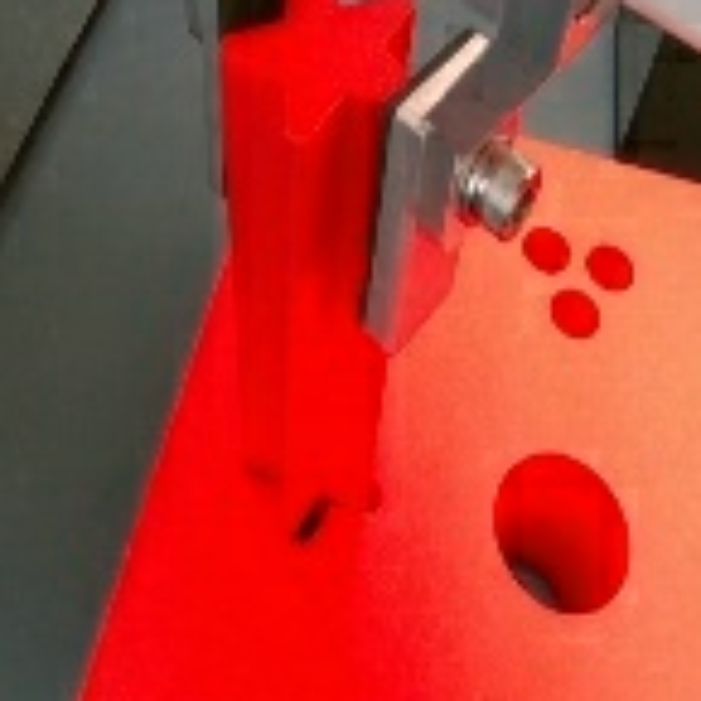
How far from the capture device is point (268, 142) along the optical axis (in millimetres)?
125

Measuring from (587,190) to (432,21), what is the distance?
143mm

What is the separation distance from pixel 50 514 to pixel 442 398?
0.433 feet

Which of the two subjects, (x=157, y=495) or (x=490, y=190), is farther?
(x=157, y=495)

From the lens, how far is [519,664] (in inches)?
7.30

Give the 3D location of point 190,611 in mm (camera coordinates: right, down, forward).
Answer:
(-40, 49, 184)

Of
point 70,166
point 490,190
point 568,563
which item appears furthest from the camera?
point 70,166

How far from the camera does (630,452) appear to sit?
0.216m

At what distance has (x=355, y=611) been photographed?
18.8 centimetres

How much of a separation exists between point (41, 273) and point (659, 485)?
0.224 meters

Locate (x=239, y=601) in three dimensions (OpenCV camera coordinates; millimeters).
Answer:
(-28, 47, 186)

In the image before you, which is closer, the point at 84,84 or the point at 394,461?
the point at 394,461

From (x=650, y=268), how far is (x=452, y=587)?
0.108 m

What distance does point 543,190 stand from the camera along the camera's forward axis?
259mm

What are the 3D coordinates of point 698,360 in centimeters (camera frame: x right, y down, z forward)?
(10.2, 0.2, 23.3)

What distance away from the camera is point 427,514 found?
0.202m

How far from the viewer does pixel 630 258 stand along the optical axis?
24.9 cm

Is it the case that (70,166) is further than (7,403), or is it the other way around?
(70,166)

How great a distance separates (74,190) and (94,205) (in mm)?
11

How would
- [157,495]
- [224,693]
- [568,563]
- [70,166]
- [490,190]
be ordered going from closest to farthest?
1. [490,190]
2. [224,693]
3. [157,495]
4. [568,563]
5. [70,166]

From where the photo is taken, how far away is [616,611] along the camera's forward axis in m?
0.194

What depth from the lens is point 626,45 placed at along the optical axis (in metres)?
0.354

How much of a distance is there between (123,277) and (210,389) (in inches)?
3.78
